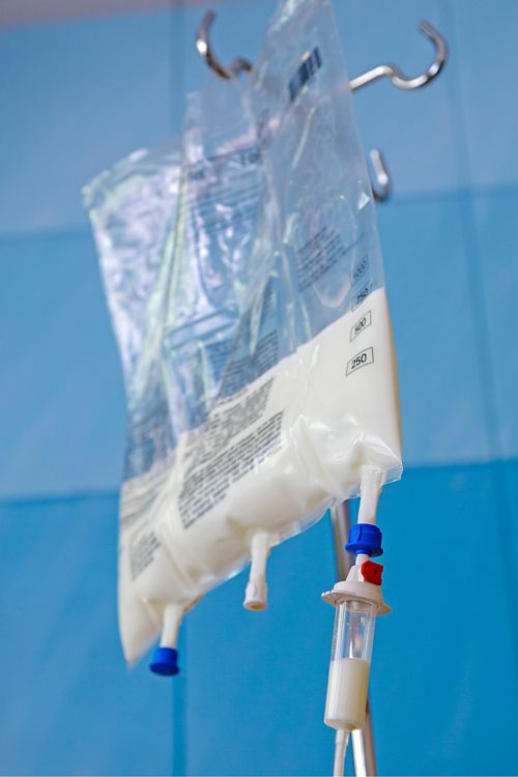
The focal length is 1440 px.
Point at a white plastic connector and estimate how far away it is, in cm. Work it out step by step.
Position in the image: (258, 573)
Opposite edges: (254, 609), (262, 531)
Size in the image = sqrt((262 - 254)^2 + (609 - 531)^2) = 78 px
True size ≈ 4.2 cm
Depth = focal length * true size / size in the image = 1440 * 4.2 / 78 = 77.5 cm
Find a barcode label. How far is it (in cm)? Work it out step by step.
Position in the image: (305, 73)
Opposite edges: (290, 97), (318, 51)
Size in the image = sqrt((318 - 290)^2 + (97 - 51)^2) = 54 px
True size ≈ 3.3 cm
Depth = focal length * true size / size in the image = 1440 * 3.3 / 54 = 88.0 cm
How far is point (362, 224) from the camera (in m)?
0.775
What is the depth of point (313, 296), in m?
0.805
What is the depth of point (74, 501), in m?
1.214
